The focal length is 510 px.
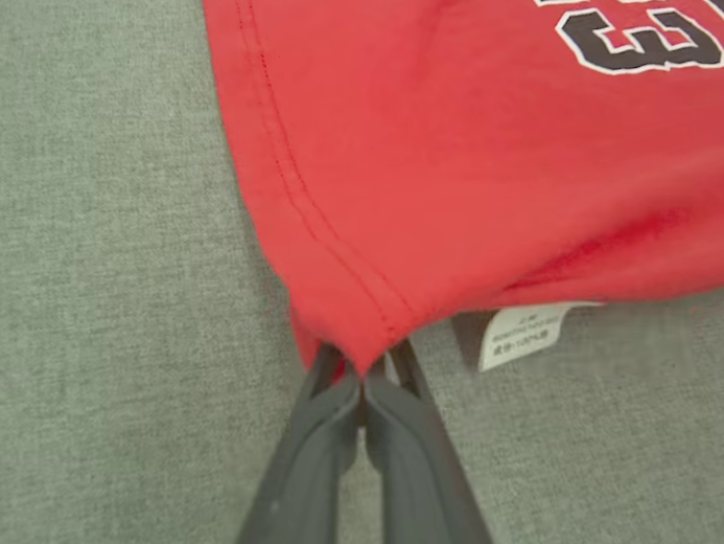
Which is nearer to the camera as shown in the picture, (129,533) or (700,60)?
(129,533)

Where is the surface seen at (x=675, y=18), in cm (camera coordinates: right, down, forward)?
(14.0, -11.4, 22.5)

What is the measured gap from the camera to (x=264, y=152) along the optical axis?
0.153 metres

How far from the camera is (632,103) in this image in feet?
0.626

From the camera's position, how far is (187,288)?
0.135 meters

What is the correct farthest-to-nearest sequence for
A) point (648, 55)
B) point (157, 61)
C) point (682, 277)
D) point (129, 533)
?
point (648, 55) → point (157, 61) → point (682, 277) → point (129, 533)

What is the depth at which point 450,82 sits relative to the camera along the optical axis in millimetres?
180

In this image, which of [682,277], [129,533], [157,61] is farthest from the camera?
[157,61]

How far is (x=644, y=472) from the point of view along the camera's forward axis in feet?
0.452

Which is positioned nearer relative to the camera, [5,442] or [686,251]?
[5,442]

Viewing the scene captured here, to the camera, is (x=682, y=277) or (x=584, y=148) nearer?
(x=682, y=277)

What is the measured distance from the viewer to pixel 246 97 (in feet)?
0.536

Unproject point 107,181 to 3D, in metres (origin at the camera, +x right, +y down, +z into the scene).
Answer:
(-0.074, -0.026, 0.145)

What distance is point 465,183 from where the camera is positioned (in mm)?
157

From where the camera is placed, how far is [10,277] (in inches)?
5.10

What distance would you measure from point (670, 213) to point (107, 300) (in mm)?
164

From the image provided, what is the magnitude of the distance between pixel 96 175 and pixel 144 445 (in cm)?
7.8

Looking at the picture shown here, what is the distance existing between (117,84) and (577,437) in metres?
0.175

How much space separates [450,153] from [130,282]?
0.340 ft

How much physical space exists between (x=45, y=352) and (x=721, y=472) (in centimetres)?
18.4

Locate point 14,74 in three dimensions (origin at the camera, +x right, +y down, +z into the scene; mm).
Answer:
(-113, -64, 159)

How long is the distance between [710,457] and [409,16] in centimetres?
17.7

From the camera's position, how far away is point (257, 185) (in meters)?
0.147
